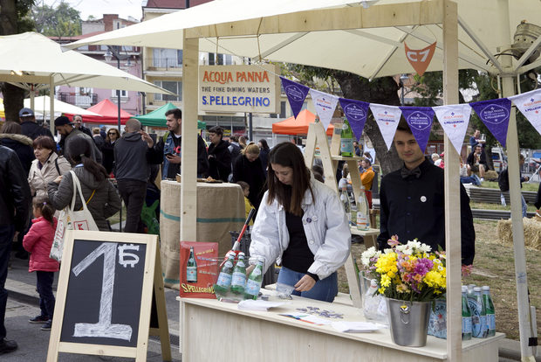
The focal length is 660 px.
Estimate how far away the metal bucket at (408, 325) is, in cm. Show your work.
Opposite edges: (408, 301), (408, 347)
Real span ≈ 24.5 cm
Span in the image = 347 - 301 = 46 px
Depth = focal length × real span / span in the image = 660 × 24.5 / 46 = 351.5 cm
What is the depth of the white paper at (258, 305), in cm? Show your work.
Opposite edges: (237, 303), (283, 306)
Real span ≈ 30.5 cm
Span in the image = √((283 - 237)² + (306 - 303)²) = 46 px
Depth = focal length × real span / span in the image = 660 × 30.5 / 46 = 437.6 cm
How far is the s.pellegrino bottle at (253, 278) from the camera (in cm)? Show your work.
Opposite edges: (259, 258), (250, 299)
Real span ≈ 29.2 cm
Span in the image = √((259 - 250)² + (299 - 258)²) = 42 px
Depth = focal length × real span / span in the image = 660 × 29.2 / 42 = 458.9 cm
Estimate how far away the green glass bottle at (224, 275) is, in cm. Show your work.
Opposite edges: (231, 252), (224, 296)
Real span ≈ 31.6 cm
Span in the image = √((231 - 224)² + (296 - 252)²) = 45 px
Depth = focal length × real span / span in the image = 660 × 31.6 / 45 = 463.5 cm
